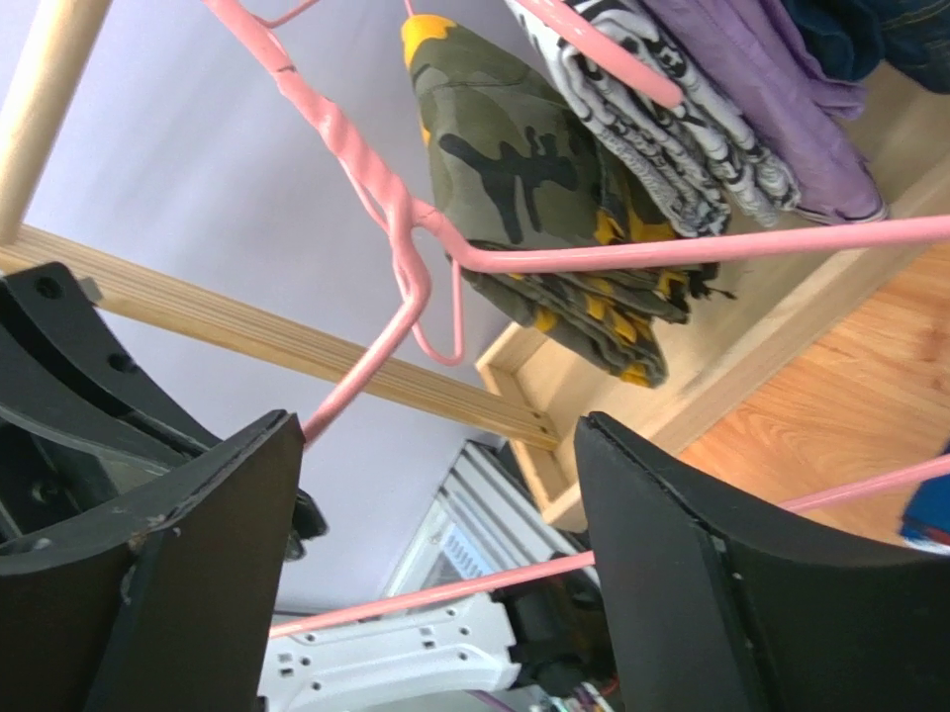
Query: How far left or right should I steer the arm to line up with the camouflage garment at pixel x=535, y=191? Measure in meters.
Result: right by 0.066 m
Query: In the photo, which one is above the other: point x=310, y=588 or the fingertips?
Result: the fingertips
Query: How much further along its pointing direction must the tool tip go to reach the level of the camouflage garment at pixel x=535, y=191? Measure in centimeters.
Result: about 27.5 cm
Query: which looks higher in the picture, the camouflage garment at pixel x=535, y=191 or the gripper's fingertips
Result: the camouflage garment at pixel x=535, y=191
